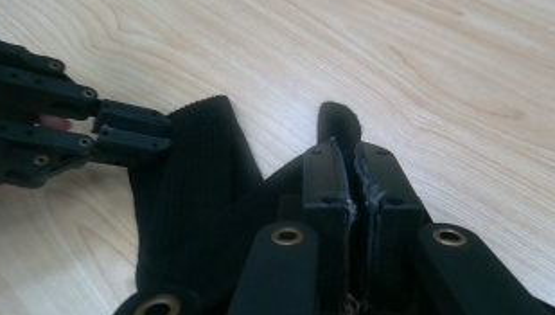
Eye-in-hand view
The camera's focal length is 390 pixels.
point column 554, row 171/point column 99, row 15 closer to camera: point column 554, row 171
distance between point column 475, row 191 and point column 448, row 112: 56mm
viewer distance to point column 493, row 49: 260mm
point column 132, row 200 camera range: 245mm
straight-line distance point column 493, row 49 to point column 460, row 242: 239mm
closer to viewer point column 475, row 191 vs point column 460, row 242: point column 460, row 242
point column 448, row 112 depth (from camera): 241mm
